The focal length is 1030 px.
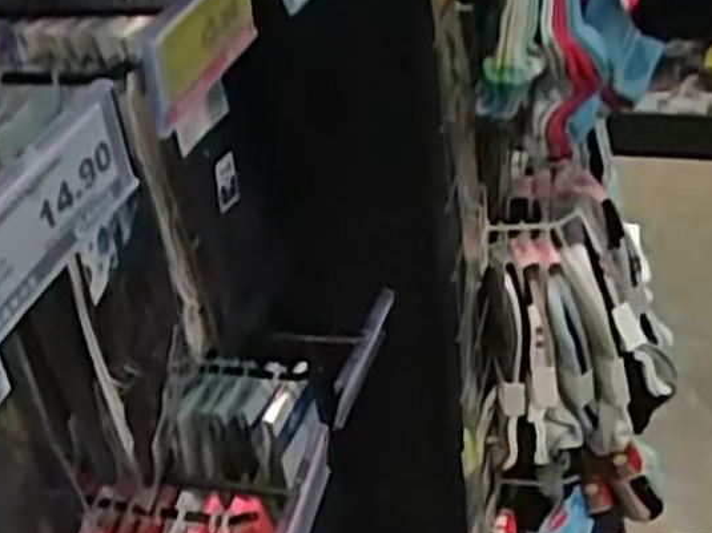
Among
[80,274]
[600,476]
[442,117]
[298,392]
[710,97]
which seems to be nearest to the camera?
[80,274]

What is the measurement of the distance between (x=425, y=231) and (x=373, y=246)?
0.037 m

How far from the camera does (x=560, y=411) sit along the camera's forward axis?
2.855 feet

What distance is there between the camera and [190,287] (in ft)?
2.128

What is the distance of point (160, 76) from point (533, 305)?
19.13 inches

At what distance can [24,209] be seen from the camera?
342 mm

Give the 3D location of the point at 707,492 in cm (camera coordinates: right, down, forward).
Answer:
(55.4, 35.7, 162.3)

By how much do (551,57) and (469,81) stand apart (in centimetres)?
6.2

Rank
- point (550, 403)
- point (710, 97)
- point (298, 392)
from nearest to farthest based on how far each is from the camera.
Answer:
point (298, 392), point (550, 403), point (710, 97)

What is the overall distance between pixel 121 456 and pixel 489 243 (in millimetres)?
373

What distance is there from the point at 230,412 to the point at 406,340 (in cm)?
14.0

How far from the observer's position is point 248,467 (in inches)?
30.24

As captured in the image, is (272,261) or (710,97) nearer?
(272,261)

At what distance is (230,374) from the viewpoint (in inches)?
30.25

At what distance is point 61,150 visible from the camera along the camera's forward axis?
353mm

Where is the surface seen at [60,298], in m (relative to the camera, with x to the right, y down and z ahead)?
(-0.146, 0.016, 0.511)

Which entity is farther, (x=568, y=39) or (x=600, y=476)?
(x=600, y=476)

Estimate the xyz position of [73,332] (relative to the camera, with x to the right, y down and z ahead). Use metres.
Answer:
(-0.142, 0.033, 0.523)

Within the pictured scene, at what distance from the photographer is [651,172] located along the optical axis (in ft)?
7.346

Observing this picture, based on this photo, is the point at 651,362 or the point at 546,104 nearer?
the point at 546,104

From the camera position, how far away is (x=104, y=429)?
55.4 cm

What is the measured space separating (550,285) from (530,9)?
26.3 cm

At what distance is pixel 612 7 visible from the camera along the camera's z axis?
2.378ft
